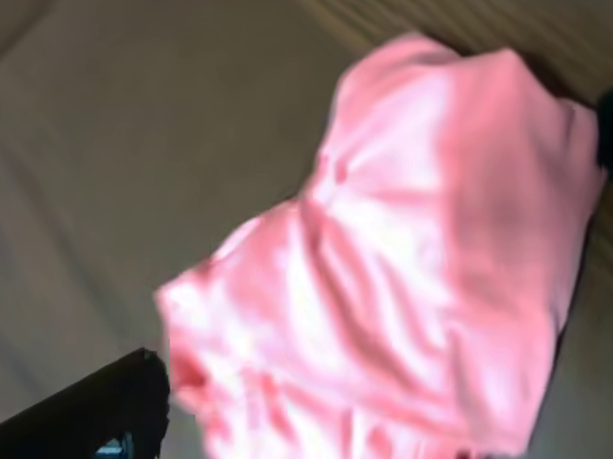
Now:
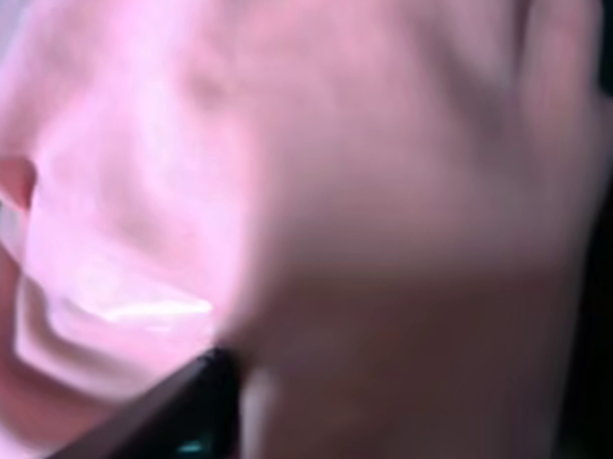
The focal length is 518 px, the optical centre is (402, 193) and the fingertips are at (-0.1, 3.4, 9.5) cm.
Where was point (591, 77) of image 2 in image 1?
[593, 160]
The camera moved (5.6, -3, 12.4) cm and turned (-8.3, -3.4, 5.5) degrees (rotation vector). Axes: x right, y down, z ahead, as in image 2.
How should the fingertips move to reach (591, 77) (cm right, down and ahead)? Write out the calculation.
Match in image 1: (593, 160)
Lens distortion: small, but the point shifts too little to triangulate reliably
Depth ≈ 8.5 cm
Right of the camera = (x - centre x) * depth / focal length = (591 - 402) * 8.5 / 518 = 3.1 cm
Down from the camera = (y - centre y) * depth / focal length = (77 - 193) * 8.5 / 518 = -1.9 cm
Offset = (right, down, depth) - fingertips = (3.1, -1.9, 8.5) - (-0.1, 3.4, 9.5) = (3.2, -5.3, -1.0) cm
Between the fingers? no
